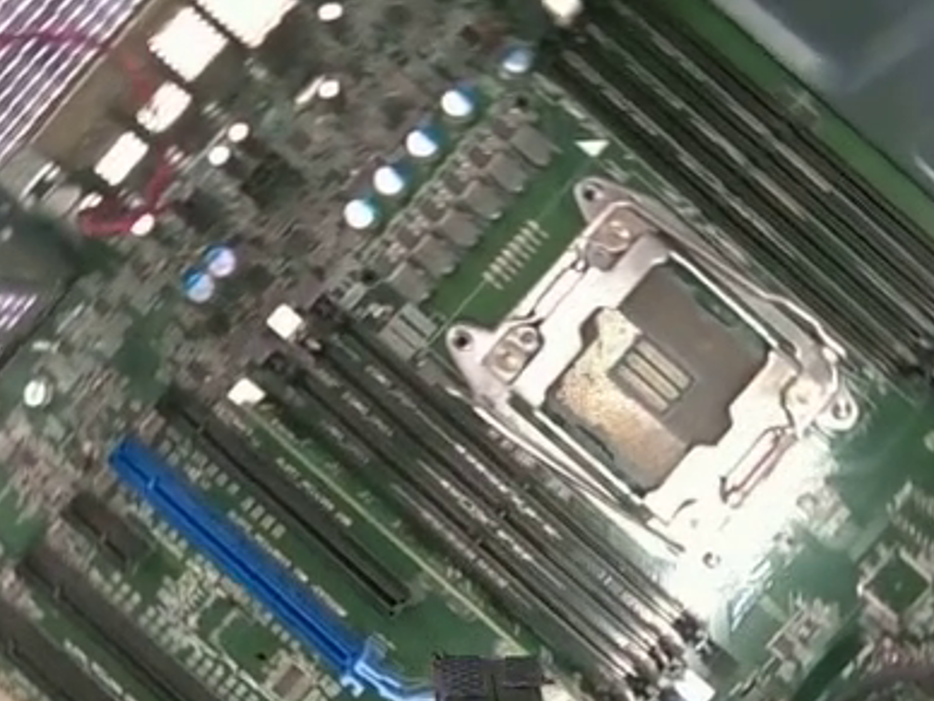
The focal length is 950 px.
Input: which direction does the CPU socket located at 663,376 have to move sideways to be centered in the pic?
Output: left
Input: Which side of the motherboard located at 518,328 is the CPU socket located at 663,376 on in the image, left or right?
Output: right
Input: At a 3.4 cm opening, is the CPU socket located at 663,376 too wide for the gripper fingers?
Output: Yes
